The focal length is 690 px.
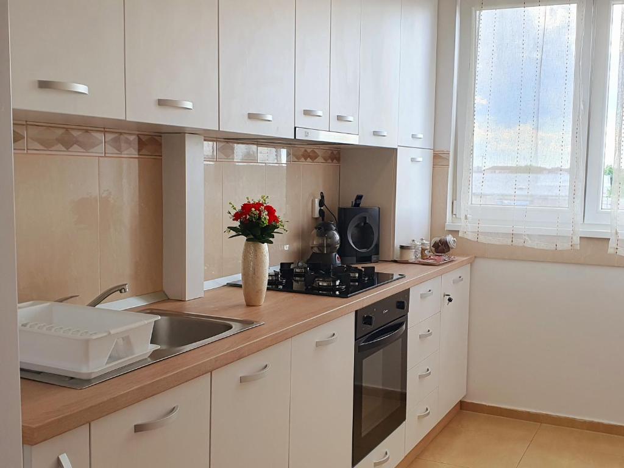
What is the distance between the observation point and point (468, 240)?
3.91m

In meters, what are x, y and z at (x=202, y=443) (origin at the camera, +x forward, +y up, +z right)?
(1.68, -0.51, -0.27)

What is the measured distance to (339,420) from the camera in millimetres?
2418

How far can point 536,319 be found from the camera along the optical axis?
12.5 ft

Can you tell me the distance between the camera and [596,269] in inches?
144

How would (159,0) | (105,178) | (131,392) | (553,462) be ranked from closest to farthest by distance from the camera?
(131,392), (159,0), (105,178), (553,462)

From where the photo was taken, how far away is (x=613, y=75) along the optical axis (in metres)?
3.59

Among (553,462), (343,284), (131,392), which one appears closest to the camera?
(131,392)

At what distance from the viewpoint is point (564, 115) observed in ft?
11.9

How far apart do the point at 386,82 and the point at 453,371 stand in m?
1.59

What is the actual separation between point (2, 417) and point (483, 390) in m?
3.32

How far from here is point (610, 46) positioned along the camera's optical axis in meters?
3.56

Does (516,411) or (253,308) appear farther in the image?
(516,411)

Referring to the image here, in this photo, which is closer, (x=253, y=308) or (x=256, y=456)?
(x=256, y=456)

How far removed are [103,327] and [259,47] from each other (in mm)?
1109

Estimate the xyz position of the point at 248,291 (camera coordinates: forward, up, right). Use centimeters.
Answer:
(233, -19, -21)

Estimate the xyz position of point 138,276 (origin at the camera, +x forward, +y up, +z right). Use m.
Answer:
(2.35, -0.14, -0.59)

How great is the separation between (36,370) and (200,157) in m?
1.09

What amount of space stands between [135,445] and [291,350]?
699 mm

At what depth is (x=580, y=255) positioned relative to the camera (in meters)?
3.65

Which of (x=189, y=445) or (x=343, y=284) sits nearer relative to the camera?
(x=189, y=445)

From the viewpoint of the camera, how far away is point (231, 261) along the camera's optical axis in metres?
2.83

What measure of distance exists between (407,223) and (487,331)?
0.82 metres
